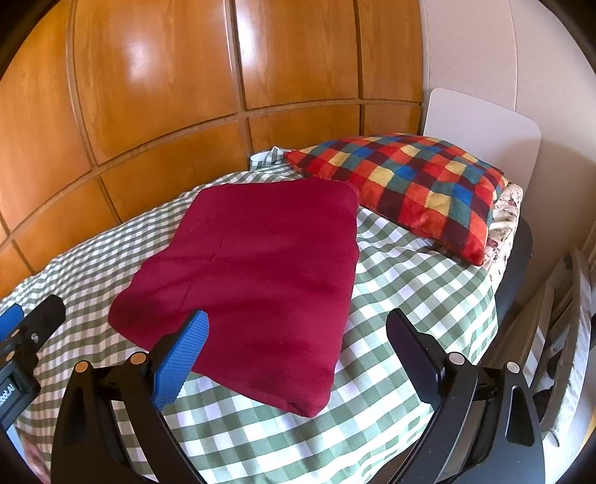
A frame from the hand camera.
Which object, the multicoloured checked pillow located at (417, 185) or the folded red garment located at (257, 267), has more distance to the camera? the multicoloured checked pillow
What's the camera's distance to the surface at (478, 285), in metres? around 0.21 metres
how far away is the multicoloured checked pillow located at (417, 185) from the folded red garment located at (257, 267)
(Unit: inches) around 11 inches
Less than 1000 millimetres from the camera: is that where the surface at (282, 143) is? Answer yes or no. yes
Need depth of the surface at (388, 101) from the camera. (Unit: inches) around 26 inches
